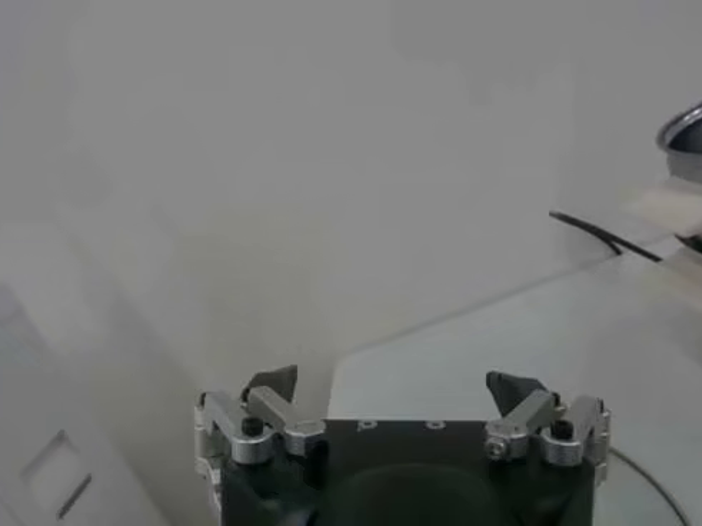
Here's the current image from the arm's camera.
How far does the surface at (113,233) lie from the point of view of this shot? about 686 millimetres
How much farther from the camera is the surface at (336,207) than the surface at (692,220)? about 380 millimetres
Say the depth of the surface at (203,250). about 691 millimetres
The surface at (110,146) — depth? about 648 millimetres
